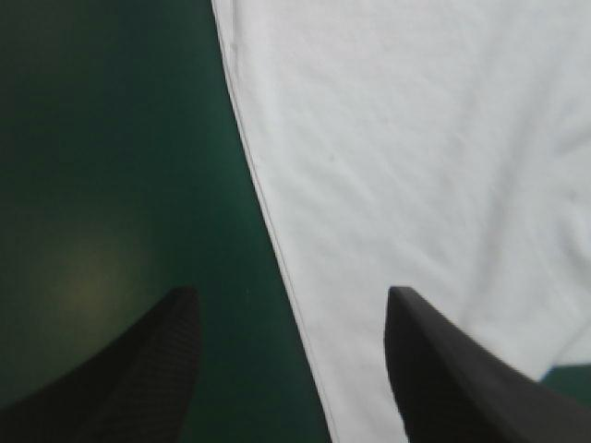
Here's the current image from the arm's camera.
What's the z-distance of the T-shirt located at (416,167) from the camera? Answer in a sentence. The camera is 0.286 m from the T-shirt located at (416,167).
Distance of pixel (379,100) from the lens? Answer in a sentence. I'd estimate 0.284 m.
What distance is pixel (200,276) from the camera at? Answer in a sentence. I'd say 0.278 m.
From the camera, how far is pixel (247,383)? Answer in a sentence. It's 0.276 m away.
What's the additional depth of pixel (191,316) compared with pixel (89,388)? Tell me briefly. Around 0.036 m, I think.
